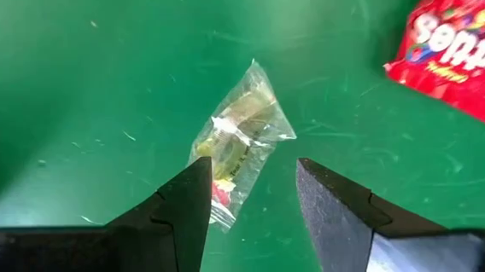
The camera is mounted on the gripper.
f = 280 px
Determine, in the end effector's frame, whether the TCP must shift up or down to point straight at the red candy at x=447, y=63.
Up

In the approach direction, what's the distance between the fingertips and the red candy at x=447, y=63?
2.5 centimetres

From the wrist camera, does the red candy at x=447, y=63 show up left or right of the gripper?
Right

